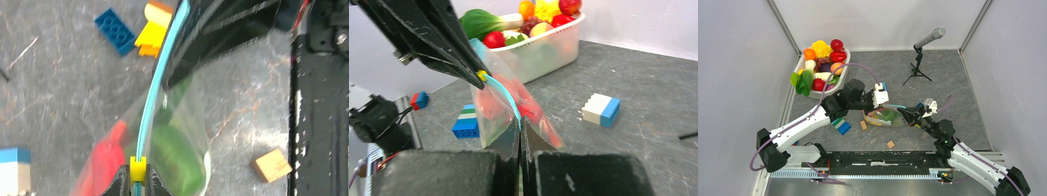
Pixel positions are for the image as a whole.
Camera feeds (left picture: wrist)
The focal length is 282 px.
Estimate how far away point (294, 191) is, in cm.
33.7
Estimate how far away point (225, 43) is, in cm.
16.9
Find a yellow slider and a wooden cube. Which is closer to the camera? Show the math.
Yellow slider: at (137, 168), depth ≈ 13.2 cm
Wooden cube: at (272, 164), depth ≈ 31.9 cm
Compare the depths: 13.2 < 31.9
Answer: yellow slider
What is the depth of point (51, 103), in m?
0.41
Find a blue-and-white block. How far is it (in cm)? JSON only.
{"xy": [3, 173], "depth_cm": 37.2}
